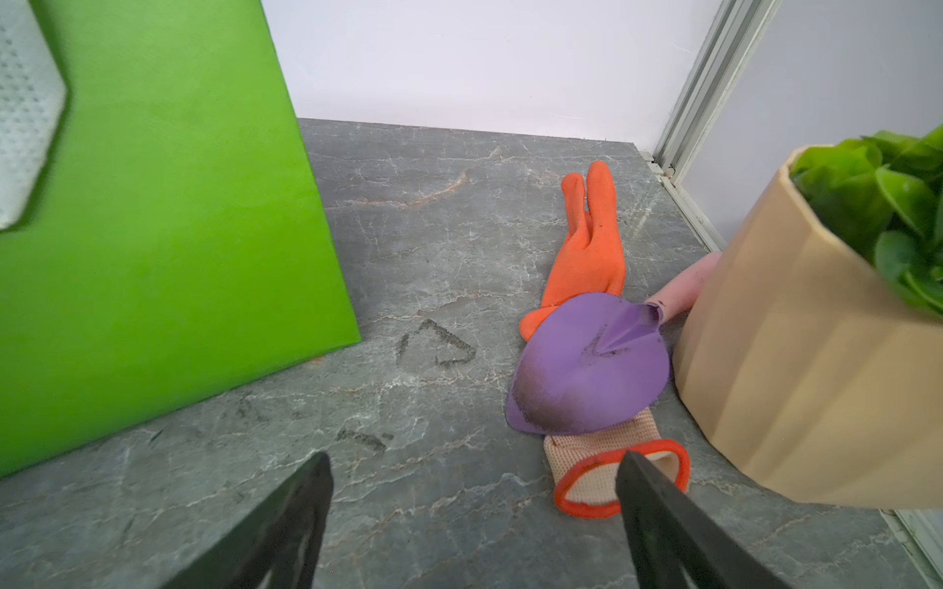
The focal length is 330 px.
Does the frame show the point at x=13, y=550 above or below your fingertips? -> Below.
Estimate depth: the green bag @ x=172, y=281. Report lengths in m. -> 0.135
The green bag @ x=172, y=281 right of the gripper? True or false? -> False.
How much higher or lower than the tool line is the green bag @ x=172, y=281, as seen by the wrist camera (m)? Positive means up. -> 0.029
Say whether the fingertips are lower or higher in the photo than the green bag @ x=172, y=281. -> Lower.
